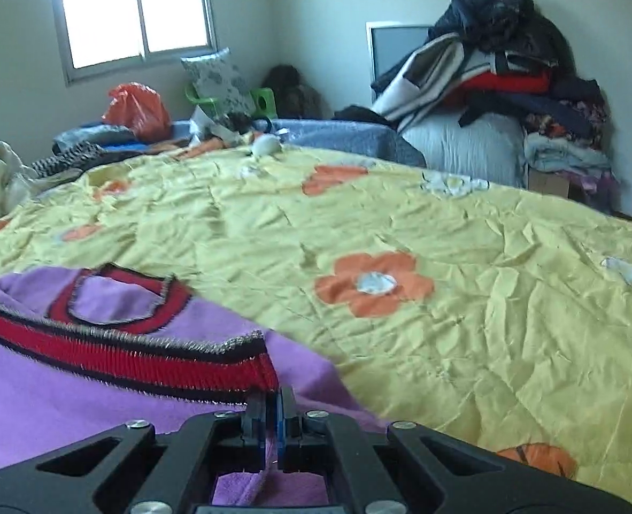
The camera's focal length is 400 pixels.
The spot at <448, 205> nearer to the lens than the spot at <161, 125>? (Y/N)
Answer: Y
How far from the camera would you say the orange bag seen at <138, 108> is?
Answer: 59.6 inches
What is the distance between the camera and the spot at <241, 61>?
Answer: 107.1 inches
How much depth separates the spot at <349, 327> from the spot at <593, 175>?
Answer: 48.5 inches
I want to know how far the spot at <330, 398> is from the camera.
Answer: 8.4 inches
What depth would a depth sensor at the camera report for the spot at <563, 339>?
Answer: 9.6 inches
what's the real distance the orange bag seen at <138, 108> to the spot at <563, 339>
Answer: 67.6 inches
